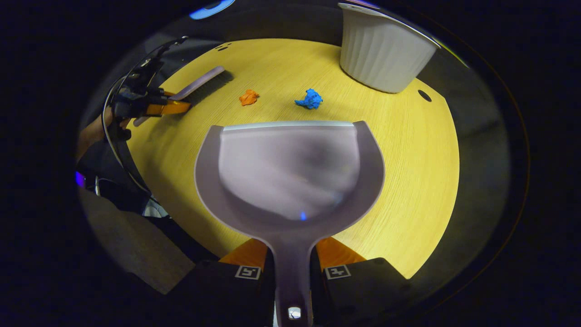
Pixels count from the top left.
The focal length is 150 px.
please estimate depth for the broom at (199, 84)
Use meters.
0.227 m from the camera.

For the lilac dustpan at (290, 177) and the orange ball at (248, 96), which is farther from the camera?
The more distant is the orange ball.

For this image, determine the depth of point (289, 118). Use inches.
Depth: 9.4 in.

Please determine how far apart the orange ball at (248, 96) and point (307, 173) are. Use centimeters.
20.1 cm or so.

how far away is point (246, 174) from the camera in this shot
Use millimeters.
Roughly 166 mm from the viewpoint.

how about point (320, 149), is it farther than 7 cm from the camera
Yes

